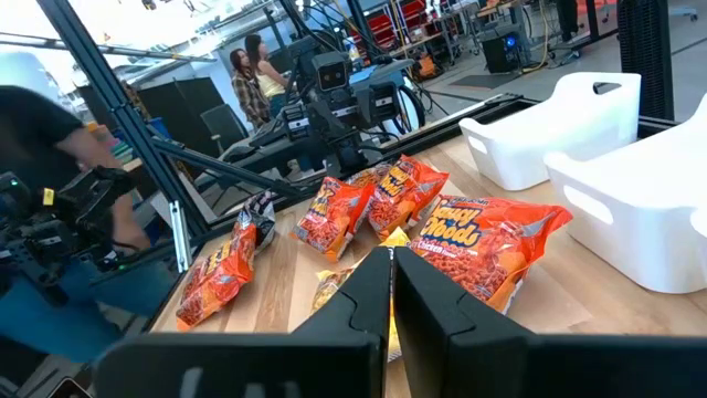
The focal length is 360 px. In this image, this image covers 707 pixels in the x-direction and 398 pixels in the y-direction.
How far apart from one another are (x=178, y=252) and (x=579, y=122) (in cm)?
68.7

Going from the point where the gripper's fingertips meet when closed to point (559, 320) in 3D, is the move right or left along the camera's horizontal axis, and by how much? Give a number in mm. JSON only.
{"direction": "right", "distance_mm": 137}

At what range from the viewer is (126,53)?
3824mm

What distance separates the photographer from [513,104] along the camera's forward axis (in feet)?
2.53

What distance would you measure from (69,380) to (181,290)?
20.1cm

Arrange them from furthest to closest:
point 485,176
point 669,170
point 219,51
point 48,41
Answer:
point 219,51
point 48,41
point 485,176
point 669,170

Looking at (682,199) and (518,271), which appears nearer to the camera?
(682,199)

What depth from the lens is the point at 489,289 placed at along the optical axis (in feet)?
0.92

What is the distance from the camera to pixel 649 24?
50.43 inches

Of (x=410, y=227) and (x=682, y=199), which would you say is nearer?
(x=682, y=199)

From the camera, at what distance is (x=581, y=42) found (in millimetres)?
4102

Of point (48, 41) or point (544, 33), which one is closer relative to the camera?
point (48, 41)

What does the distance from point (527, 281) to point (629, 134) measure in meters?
0.29

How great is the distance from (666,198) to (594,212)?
0.05m

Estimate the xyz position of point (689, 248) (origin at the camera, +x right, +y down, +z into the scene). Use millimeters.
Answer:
(213, 30, 225)

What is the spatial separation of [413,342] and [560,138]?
0.44 meters

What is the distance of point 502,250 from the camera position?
0.29 metres

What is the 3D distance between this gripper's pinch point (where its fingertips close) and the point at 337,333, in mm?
54

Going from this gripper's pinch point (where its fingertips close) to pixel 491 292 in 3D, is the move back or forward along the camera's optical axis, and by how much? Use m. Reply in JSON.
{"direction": "forward", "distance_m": 0.169}

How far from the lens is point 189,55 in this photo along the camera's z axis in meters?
4.06

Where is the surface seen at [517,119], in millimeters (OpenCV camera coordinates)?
(252, -128, 556)

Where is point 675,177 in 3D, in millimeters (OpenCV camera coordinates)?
(290, -22, 321)

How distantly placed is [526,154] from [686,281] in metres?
0.23

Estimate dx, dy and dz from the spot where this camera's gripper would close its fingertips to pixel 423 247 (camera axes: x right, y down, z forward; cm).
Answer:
(5.4, 2.5, 23.4)

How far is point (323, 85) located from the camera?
1.790 feet

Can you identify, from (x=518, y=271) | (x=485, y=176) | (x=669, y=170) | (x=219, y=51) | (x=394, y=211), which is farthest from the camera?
(x=219, y=51)

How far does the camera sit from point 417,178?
1.544ft
